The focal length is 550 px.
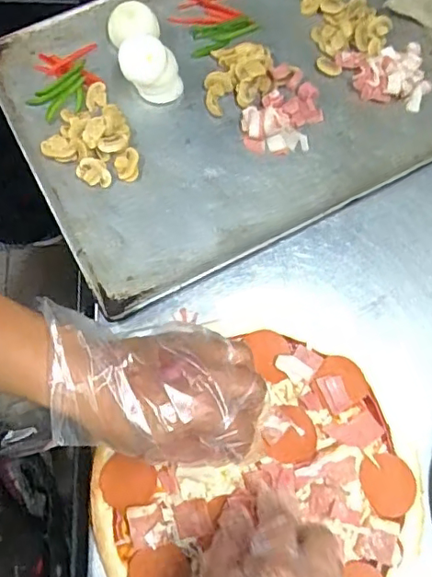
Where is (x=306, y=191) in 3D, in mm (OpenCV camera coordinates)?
(89, -96, 542)

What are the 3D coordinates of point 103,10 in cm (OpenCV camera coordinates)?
(-12.3, -30.5, 58.0)

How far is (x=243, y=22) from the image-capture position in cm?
59.3

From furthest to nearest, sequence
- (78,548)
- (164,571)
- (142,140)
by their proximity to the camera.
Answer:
(142,140)
(78,548)
(164,571)

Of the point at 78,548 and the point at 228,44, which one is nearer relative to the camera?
the point at 78,548

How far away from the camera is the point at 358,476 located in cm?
45.6

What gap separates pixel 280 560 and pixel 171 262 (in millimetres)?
257

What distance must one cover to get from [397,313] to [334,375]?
10.0 centimetres

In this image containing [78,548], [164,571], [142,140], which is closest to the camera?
[164,571]

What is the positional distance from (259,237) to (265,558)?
27.3cm

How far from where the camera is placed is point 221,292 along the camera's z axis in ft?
1.69

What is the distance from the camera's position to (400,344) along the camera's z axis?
0.52 meters

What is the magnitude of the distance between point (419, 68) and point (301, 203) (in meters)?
0.21

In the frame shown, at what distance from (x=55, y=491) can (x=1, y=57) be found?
0.44m

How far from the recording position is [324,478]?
0.45 metres

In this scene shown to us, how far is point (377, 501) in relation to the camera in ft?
1.49

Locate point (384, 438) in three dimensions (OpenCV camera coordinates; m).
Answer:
(0.138, 0.122, 0.469)

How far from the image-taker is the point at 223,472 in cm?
44.6

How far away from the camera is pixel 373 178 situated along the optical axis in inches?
21.55

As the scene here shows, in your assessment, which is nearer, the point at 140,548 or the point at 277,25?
the point at 140,548

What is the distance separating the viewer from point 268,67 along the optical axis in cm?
57.3

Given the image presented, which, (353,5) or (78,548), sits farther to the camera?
(353,5)

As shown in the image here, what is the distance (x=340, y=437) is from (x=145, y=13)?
457 mm
